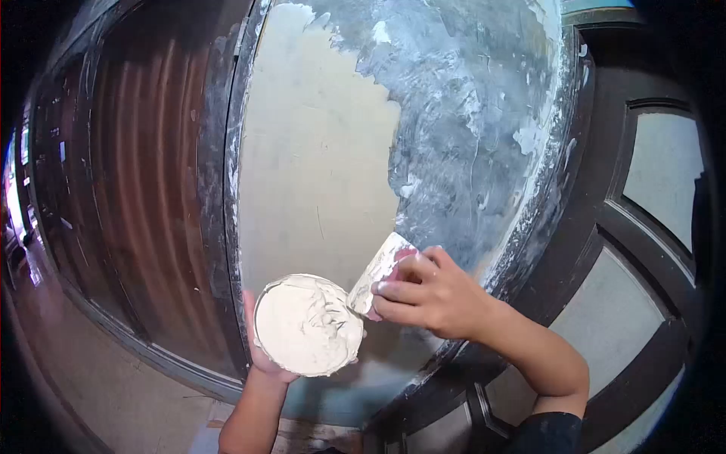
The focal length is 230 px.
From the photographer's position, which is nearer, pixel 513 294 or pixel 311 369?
pixel 311 369

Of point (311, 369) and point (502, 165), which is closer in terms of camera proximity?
point (311, 369)

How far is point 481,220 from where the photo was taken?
1.398ft

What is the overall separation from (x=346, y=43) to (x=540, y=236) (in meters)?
0.529

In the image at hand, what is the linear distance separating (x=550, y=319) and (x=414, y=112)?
1.680ft

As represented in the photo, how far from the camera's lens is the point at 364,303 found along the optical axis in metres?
0.298

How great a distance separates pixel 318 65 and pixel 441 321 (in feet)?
1.302

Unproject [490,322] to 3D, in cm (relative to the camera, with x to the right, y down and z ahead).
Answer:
(14.5, 9.8, 20.4)

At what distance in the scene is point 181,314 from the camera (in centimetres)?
89.6

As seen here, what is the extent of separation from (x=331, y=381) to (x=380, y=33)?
96.7 centimetres

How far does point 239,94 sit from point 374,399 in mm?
1081

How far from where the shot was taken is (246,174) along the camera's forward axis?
39.1 cm

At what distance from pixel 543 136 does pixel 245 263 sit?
0.703 meters

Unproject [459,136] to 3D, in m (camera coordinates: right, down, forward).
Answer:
(0.183, -0.165, 0.353)

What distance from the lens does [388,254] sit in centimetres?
32.3

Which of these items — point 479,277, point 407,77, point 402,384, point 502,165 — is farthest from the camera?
point 402,384

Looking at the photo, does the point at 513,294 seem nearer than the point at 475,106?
No

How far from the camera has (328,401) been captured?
0.760 metres

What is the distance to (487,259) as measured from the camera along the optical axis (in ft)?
1.554

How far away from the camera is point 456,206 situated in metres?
0.414

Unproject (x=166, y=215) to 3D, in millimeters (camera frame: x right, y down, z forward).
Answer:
(-709, -57, 663)

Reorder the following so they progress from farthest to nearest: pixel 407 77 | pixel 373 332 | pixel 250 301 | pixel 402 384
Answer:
1. pixel 402 384
2. pixel 373 332
3. pixel 407 77
4. pixel 250 301

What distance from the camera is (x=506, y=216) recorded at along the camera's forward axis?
421 mm
